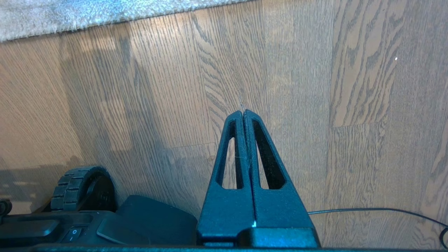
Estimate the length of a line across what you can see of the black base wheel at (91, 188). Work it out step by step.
Real size ≈ 12.2 cm
Opposite edges: (54, 188), (113, 188)
Size in the image = 113 - 54 = 59 px
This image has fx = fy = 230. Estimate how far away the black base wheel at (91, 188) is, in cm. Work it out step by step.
Distance = focal length · real size / size in the image = 230 · 12.2 / 59 = 47.6 cm
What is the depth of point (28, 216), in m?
0.365
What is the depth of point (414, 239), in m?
0.625
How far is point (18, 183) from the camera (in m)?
0.563
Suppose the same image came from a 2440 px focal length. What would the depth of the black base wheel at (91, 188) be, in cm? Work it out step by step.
Distance = focal length · real size / size in the image = 2440 · 12.2 / 59 = 504.5 cm
